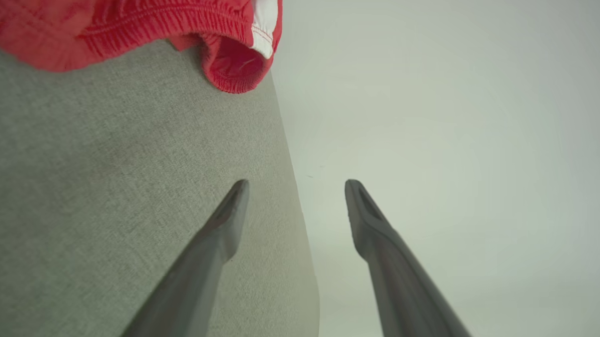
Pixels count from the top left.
### Which is closer to the camera if you compare point (50, 213) and point (548, 253)?
Point (50, 213).

### Point (69, 85) vs point (234, 179): is the first one nearer the camera?
Yes.

### From where this photo was taken, how far away is point (42, 30)? Measure in millimeters.
Around 70 mm.

### Estimate the camera's range to point (57, 48). Measure in millimeters.
Around 77 mm.

### Say the depth of point (32, 318). Measure in millimeters.
Around 86 mm.

### Measure the straight-line distance from point (234, 179) to point (32, 318). Measure in millimeters.
Around 147 mm.

### Estimate how far point (42, 30) lies from point (57, 48) in the physical scene. Measure in millimeters.
Around 8 mm.

